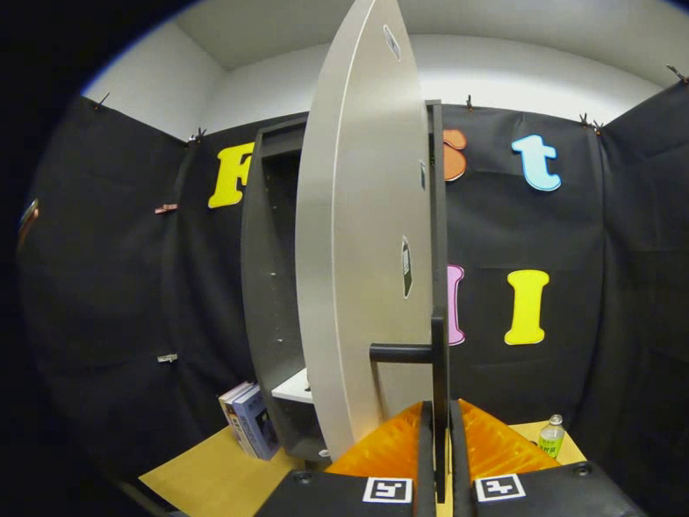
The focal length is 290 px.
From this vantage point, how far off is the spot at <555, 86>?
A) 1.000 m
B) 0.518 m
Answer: A
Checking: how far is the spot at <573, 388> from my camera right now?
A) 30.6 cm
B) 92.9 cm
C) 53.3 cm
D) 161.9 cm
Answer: B
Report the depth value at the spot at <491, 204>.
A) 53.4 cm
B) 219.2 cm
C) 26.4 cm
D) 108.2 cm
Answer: D
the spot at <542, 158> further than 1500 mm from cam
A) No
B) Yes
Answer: A
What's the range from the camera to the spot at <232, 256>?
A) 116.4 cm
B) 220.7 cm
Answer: A
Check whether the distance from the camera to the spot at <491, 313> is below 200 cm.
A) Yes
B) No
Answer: A
